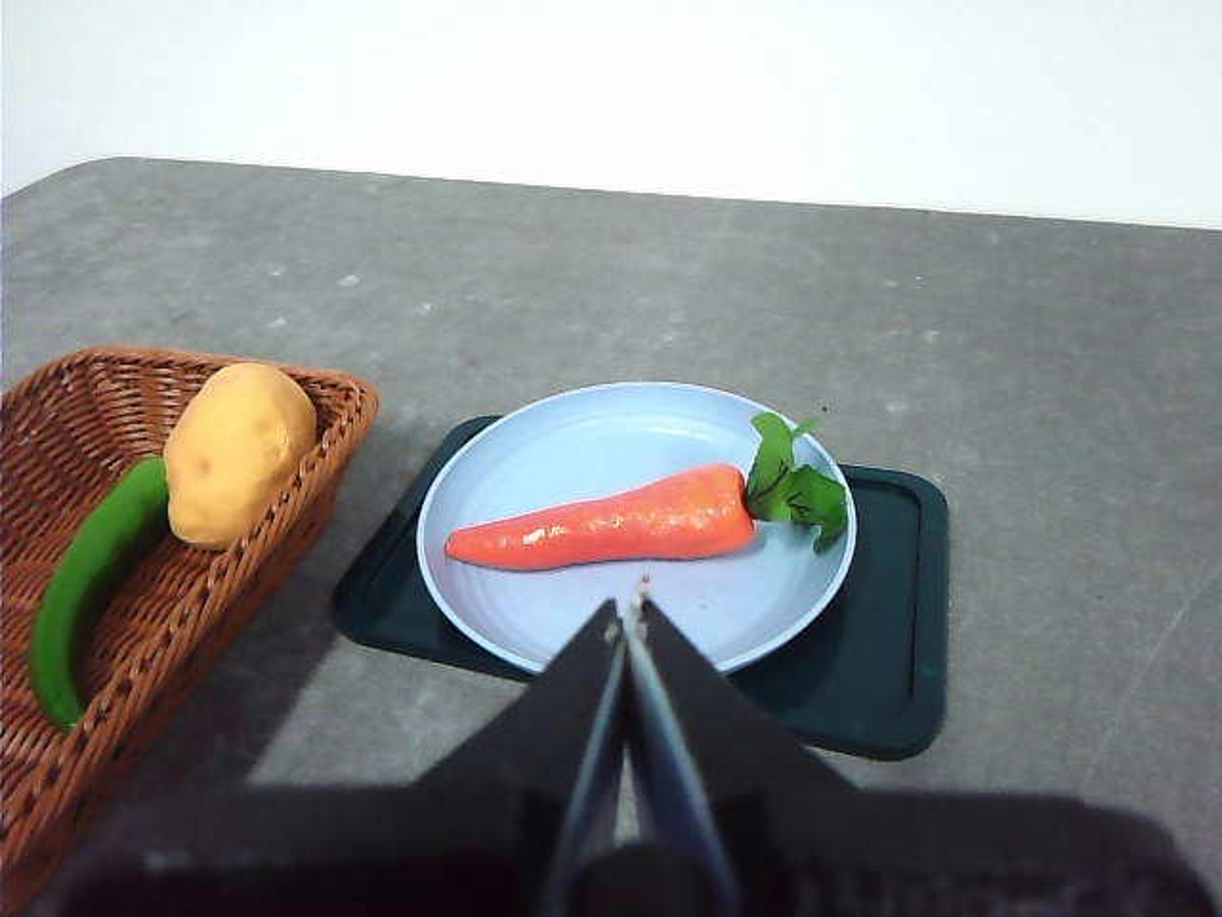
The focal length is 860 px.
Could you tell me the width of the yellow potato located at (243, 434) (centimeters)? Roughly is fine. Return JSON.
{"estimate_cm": 5}
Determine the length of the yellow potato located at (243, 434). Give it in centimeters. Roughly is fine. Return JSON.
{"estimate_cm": 8}
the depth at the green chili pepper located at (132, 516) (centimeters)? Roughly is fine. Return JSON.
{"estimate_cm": 38}
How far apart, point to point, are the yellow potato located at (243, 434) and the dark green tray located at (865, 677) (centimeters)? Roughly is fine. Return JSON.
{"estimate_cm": 28}
